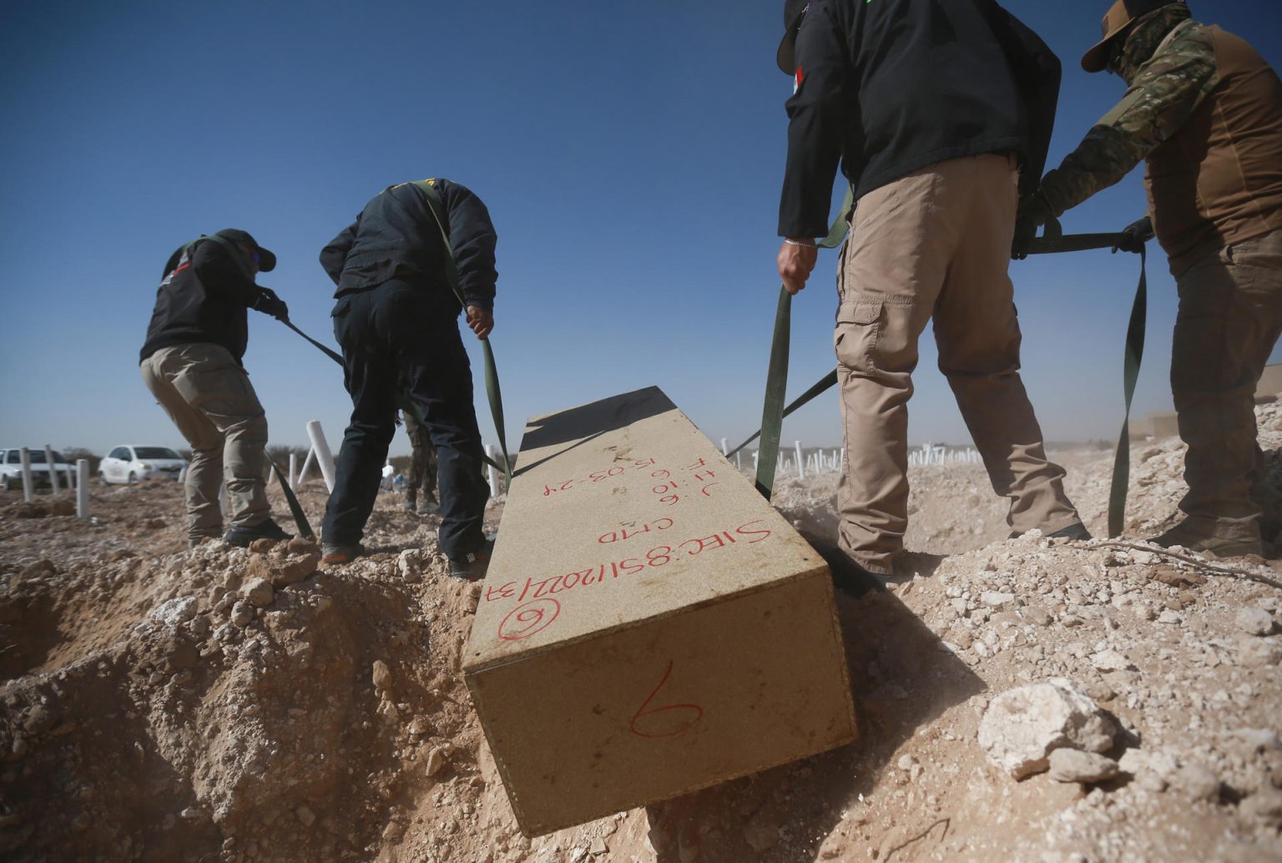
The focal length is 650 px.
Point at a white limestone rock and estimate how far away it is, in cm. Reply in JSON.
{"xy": [1042, 726], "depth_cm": 101.8}
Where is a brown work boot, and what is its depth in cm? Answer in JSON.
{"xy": [1207, 542], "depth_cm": 169.7}
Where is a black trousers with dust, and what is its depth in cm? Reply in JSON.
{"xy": [432, 385], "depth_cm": 227.3}
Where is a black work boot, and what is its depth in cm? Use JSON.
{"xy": [1062, 532], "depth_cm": 161.7}
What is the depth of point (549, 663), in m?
1.067
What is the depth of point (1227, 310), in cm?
171.3
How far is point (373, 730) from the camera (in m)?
1.804
